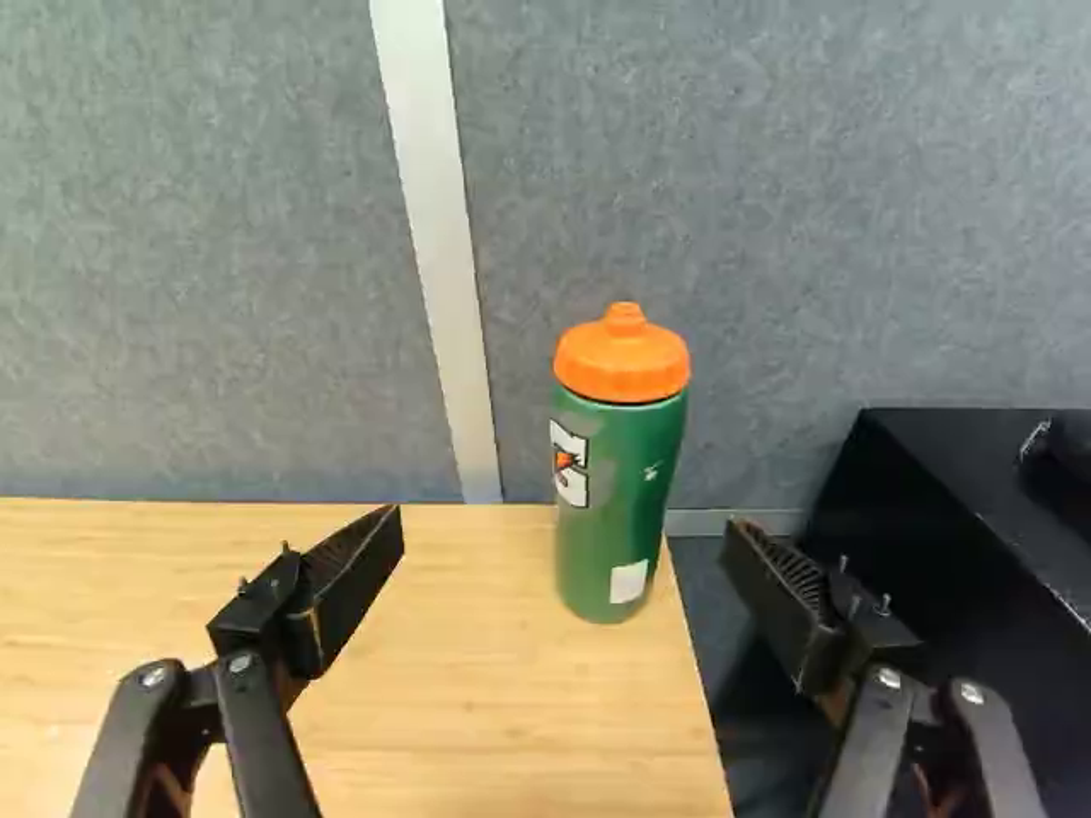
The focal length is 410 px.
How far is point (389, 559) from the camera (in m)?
0.17
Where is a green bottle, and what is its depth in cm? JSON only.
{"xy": [616, 495], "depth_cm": 22.1}
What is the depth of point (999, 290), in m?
0.31
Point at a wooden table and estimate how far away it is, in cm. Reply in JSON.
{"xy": [459, 716], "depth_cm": 24.8}
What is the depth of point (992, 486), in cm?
26.5
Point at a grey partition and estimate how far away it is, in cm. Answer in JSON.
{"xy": [224, 241], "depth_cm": 28.9}
